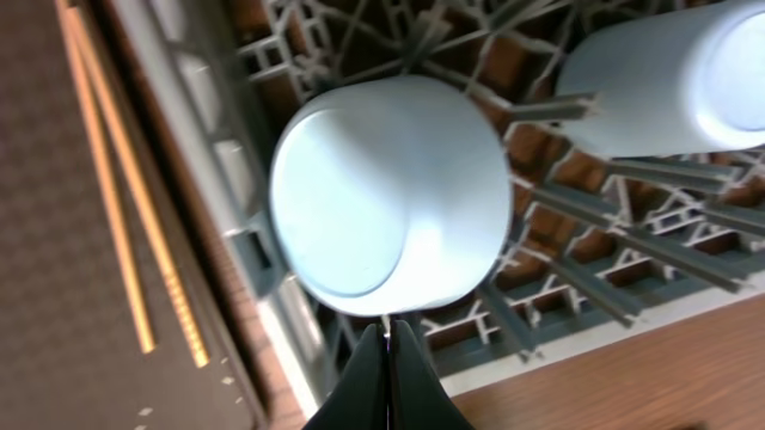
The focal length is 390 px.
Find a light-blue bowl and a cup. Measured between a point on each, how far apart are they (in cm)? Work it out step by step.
Light-blue bowl: at (383, 196), depth ≈ 14.9 cm
Cup: at (669, 83), depth ≈ 15.2 cm
Gap in the image plane ≈ 12.2 cm
Depth gap = 15.2 - 14.9 = 0.3 cm
Straight-line distance = √(gap in the image plane² + depth gap²) = √(12.2² + 0.3²) = 12.2 cm
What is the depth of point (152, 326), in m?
0.274
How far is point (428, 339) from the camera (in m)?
0.279
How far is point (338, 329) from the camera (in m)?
0.257
